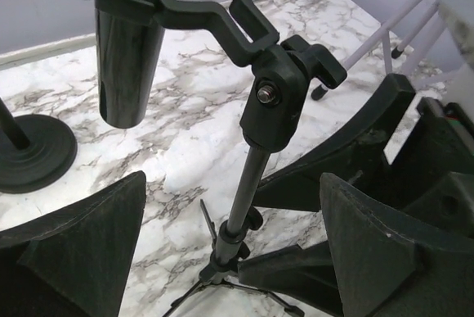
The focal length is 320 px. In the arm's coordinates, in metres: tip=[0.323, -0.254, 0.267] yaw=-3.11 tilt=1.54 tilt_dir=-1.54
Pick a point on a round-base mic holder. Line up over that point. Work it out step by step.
Round-base mic holder: at (12, 170)
Going straight down, the gripper lands at: (210, 277)
Gap right in the image ≈ -0.239 m
Gap up in the image ≈ 0.125 m
Image right, in the arm's axes = (cos(yaw), sin(yaw)) = (cos(-3.11), sin(-3.11)) = (-1.000, -0.032)
Image up, in the arm's axes = (-sin(yaw), cos(yaw)) = (0.032, -1.000)
Move = gap right × image right + gap up × image up = -0.239 × (-1.000, -0.032) + 0.125 × (0.032, -1.000) = (0.243, -0.117) m
Target = tip + move = (0.323, -0.254) + (0.243, -0.117) = (0.566, -0.371) m
Length of the move = √(0.243² + (-0.117)²) = 0.270 m
Already lined up (within 0.02 m)? 0.270 ≥ 0.02, so no
